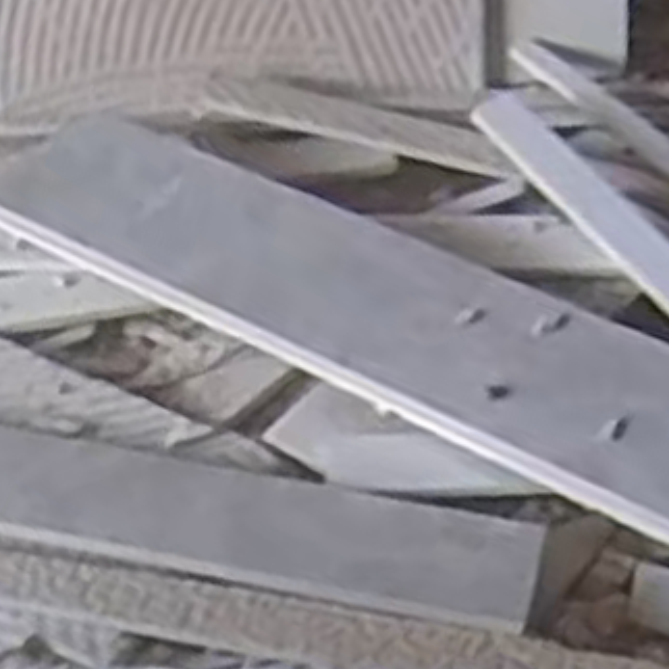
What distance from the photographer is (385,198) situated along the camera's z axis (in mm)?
880

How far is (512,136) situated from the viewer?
34.12 inches

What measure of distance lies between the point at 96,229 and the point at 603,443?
304 mm

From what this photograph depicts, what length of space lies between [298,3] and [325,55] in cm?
3.8

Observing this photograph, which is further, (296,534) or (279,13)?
(279,13)

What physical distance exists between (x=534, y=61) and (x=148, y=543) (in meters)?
0.44

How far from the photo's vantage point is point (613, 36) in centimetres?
96.4

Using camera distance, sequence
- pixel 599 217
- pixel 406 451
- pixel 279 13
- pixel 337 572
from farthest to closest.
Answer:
pixel 279 13 → pixel 599 217 → pixel 406 451 → pixel 337 572

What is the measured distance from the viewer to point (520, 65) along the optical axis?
0.94 metres

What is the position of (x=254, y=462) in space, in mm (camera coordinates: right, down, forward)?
(-40, 63, 726)

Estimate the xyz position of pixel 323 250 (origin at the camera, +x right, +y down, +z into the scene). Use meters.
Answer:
(-0.006, -0.045, 0.793)

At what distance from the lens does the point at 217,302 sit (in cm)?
76.7

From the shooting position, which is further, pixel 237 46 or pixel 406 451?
pixel 237 46

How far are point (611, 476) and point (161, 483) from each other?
21.2 centimetres

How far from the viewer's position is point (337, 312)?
2.481 ft

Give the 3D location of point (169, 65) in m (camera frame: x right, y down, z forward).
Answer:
(-0.105, -0.171, 0.938)

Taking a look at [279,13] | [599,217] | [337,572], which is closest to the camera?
[337,572]

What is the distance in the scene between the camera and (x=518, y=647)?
0.62 metres

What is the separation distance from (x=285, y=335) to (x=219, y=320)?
44 mm

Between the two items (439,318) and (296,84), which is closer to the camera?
(439,318)

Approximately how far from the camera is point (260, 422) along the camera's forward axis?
29.86 inches

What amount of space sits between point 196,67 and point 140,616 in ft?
1.36

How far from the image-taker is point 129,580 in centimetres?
66.4
